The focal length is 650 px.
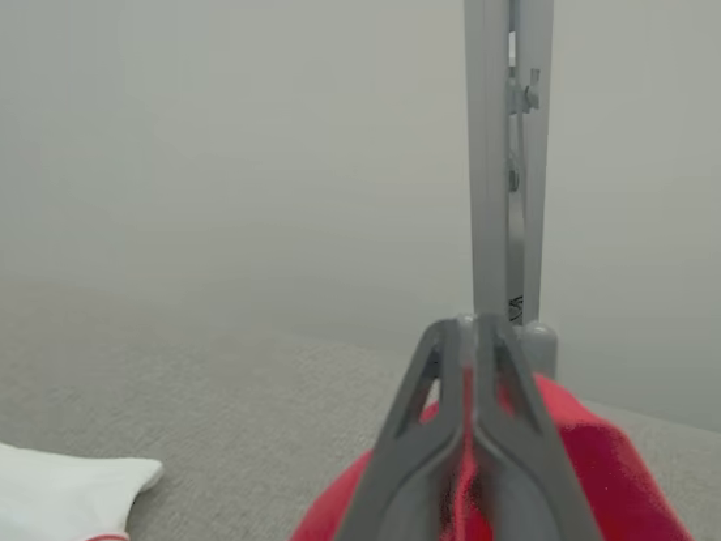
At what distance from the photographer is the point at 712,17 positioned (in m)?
0.45

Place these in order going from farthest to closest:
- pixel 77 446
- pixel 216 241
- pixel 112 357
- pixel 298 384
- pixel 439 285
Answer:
pixel 216 241 > pixel 439 285 > pixel 112 357 > pixel 298 384 > pixel 77 446

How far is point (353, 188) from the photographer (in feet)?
2.31

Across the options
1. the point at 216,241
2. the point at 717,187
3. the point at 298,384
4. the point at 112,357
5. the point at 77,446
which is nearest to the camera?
the point at 77,446

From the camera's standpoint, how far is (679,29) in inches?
18.48

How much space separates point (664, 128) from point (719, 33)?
0.277 feet

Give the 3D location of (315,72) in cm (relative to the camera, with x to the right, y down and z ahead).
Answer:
(-4.5, -19.8, 66.0)

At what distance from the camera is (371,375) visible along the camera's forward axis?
16.20 inches

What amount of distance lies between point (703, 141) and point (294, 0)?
1.316 feet

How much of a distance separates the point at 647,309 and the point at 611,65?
9.17 inches

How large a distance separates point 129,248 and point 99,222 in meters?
0.06

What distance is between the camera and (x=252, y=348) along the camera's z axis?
0.46 meters

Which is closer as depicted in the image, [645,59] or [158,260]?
[645,59]

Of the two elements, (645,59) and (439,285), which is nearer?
(645,59)

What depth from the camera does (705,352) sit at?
0.58 meters

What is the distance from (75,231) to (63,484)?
2.448ft

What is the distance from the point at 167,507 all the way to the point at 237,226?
538mm

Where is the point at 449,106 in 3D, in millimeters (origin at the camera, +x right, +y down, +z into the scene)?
(83, -154, 600)

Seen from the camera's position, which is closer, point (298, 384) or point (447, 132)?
point (298, 384)

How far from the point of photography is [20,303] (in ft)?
1.82

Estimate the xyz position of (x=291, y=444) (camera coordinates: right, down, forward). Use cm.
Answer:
(-3.7, 9.3, 35.0)

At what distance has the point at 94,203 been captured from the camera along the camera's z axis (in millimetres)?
956

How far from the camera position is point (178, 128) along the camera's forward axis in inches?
31.49
